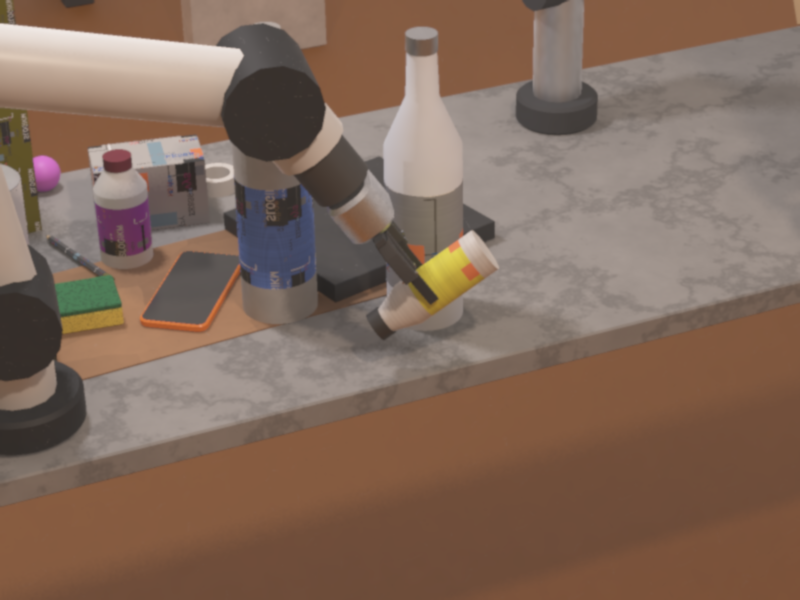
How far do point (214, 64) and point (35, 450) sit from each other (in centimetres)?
38.6

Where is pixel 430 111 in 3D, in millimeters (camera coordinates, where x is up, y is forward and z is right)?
(177, 1833, 29)

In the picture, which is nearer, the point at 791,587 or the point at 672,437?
the point at 791,587

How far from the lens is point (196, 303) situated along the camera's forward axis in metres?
1.967

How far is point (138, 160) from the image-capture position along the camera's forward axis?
2.096m

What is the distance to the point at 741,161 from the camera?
2.239 m

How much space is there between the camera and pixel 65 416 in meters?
1.761

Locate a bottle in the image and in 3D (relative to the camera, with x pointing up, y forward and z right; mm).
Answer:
[425, 167], at (125, 1841, 24)

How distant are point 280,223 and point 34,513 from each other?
989mm

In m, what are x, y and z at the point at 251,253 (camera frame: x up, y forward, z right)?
(0.046, 1.913, -0.146)

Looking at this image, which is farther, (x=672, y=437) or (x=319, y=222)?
(x=672, y=437)

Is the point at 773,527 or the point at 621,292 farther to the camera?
the point at 773,527

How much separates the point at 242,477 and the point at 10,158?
2.755 feet

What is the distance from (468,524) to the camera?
267.7 centimetres

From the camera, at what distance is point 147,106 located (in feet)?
5.444

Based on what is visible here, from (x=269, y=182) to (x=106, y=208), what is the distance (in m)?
0.232

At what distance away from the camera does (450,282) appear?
1.814 meters

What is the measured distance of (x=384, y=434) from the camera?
2867 mm
